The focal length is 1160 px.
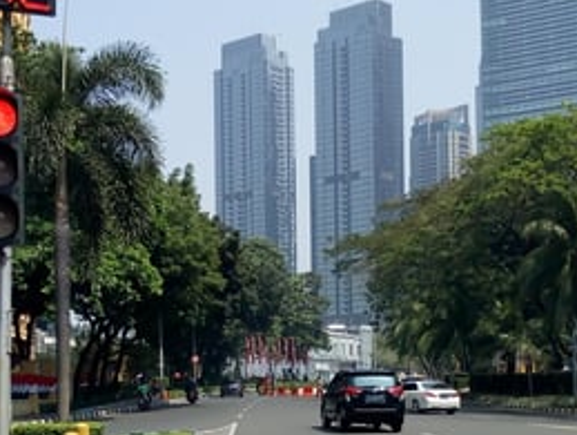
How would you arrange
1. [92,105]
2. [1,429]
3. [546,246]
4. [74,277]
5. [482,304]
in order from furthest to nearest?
[482,304]
[546,246]
[74,277]
[92,105]
[1,429]

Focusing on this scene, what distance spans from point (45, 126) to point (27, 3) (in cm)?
1259

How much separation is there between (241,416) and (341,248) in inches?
1061

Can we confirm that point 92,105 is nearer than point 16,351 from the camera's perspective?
Yes

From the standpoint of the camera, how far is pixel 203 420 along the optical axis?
3852 cm

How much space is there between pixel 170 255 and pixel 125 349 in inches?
633

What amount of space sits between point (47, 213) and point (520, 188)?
69.1ft

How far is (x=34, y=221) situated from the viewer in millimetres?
38170

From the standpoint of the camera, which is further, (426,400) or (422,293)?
(422,293)

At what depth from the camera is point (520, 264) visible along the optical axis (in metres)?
50.0

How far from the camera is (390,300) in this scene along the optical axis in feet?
209

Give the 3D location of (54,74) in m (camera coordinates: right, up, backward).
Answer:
(-4.66, 2.82, -23.43)

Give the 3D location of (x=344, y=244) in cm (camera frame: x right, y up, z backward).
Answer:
(325, -159, -6751)

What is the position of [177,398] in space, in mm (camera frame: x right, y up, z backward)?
(-7022, -11384, -72460)

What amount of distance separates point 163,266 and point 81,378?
41.0 ft

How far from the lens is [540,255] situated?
147 ft

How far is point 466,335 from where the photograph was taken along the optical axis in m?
56.7

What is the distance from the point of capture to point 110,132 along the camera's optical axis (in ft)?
78.9

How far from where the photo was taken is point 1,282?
383 inches

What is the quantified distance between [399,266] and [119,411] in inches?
642

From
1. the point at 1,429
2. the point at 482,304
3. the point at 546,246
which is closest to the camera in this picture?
the point at 1,429

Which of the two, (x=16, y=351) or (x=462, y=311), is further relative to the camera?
(x=462, y=311)

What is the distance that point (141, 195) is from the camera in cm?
2484
